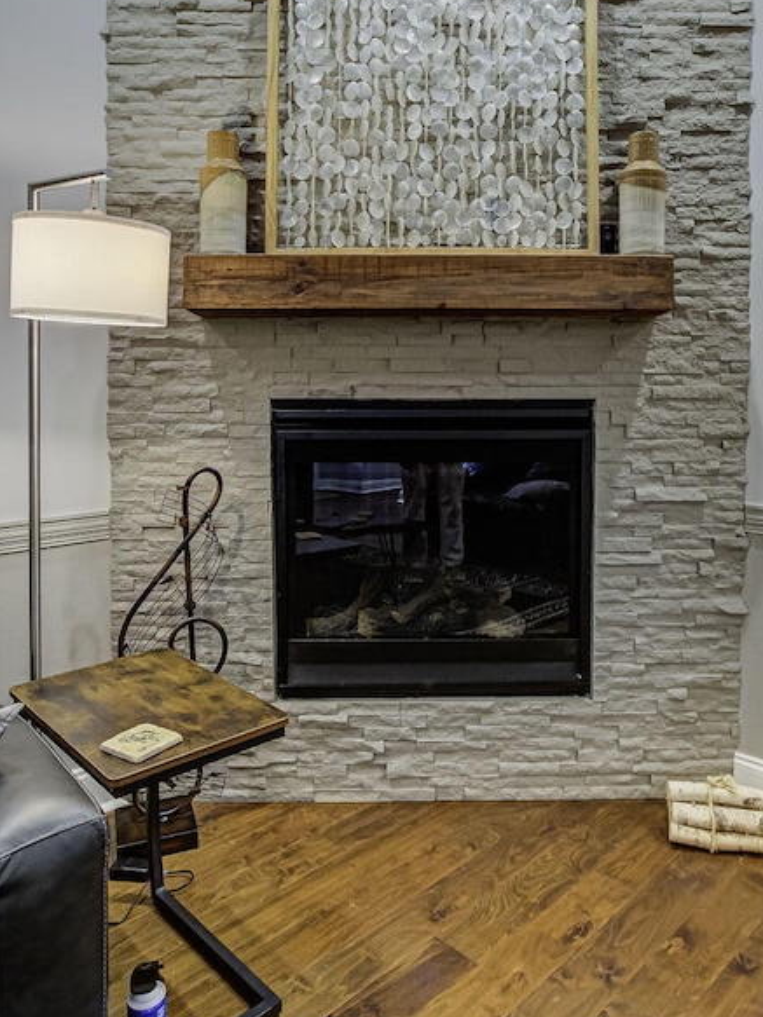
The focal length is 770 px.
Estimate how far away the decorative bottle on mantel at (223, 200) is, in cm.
213.9
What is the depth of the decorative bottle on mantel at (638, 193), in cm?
212.7
